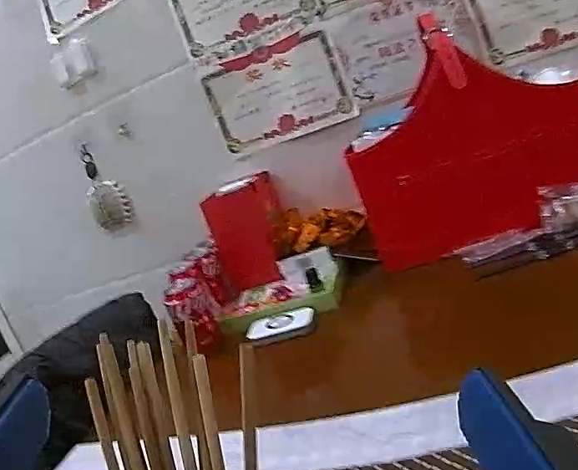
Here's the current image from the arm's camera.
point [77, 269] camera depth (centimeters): 123.4
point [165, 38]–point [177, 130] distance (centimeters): 19.6
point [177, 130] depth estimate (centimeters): 105.6
